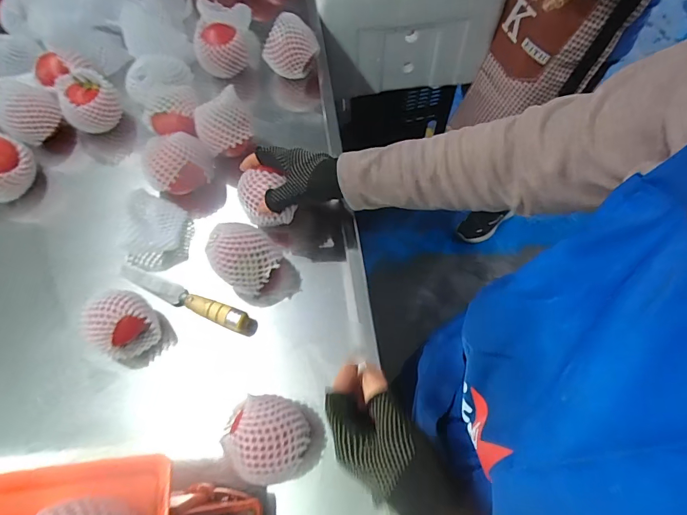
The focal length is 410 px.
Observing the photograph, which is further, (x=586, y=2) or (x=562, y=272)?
(x=586, y=2)

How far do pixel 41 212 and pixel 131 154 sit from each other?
0.556 feet

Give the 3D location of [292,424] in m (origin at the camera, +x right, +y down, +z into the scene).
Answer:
(-0.053, 0.173, 0.421)

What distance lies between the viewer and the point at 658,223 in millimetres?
197

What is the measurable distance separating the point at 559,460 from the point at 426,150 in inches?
12.91

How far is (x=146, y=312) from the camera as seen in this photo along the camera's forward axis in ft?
1.589

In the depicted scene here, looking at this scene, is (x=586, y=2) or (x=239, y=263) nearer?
(x=239, y=263)

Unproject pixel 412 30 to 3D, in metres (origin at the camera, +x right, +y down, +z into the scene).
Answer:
(0.139, -0.454, 0.806)

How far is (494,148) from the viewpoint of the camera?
402mm

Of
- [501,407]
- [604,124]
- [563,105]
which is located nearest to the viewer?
[501,407]

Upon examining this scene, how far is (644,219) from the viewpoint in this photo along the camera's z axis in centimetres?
20.1

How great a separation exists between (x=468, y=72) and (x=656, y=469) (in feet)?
3.064

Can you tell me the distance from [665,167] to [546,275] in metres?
0.081

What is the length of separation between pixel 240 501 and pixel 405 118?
1072 millimetres

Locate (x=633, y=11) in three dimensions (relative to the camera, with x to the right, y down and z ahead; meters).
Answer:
(0.495, -0.420, 0.686)

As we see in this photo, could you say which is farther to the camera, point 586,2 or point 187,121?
point 586,2

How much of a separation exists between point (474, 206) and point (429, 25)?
0.532 m

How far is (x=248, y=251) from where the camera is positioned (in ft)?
1.609

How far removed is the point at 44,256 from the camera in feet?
2.001

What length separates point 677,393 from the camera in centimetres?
16.8

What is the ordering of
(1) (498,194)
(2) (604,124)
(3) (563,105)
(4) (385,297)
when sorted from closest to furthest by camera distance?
1. (2) (604,124)
2. (3) (563,105)
3. (1) (498,194)
4. (4) (385,297)

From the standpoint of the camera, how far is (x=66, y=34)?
68.8 cm

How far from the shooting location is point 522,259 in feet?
4.678
